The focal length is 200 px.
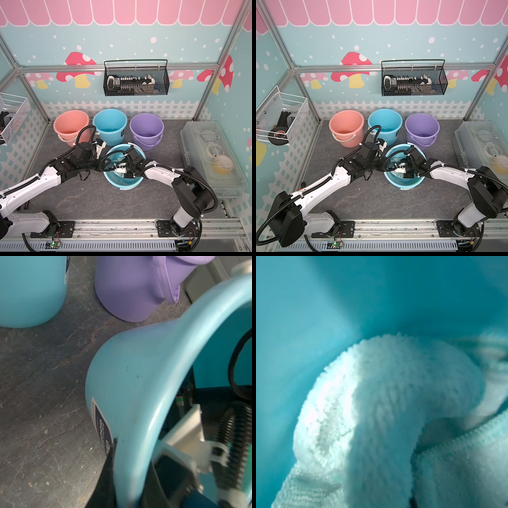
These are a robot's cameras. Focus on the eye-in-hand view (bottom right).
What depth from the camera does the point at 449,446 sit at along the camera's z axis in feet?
0.296

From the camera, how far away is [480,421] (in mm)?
88

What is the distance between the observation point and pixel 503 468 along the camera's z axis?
89 mm

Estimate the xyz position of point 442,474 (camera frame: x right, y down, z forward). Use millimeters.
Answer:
(25, 36, 90)

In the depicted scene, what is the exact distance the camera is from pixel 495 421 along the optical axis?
87mm

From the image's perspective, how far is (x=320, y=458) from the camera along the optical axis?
86mm

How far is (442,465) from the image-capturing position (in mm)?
90

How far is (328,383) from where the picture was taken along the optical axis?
0.255 feet

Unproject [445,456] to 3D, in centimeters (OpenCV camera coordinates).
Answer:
(2.7, 2.9, 9.0)

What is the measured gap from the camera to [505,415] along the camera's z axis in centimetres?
8.7

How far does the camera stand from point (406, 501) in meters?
0.070

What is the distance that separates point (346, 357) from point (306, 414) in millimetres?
27

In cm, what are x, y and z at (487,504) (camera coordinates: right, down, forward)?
(4.5, 4.8, 9.1)

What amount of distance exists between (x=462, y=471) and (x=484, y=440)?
0.051ft
